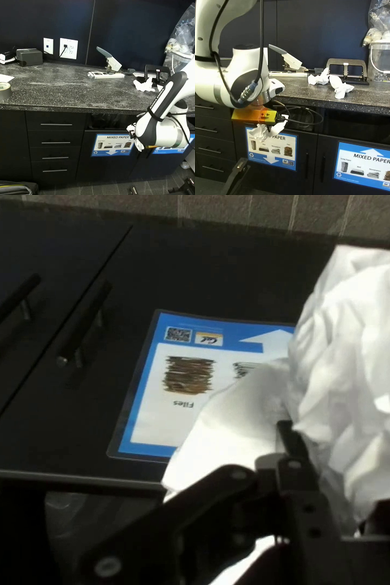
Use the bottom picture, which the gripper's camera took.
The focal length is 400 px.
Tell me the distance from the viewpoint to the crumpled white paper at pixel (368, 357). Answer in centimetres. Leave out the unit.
11.7
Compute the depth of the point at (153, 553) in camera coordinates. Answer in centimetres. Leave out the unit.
8.8
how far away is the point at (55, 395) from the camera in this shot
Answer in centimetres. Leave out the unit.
34.7
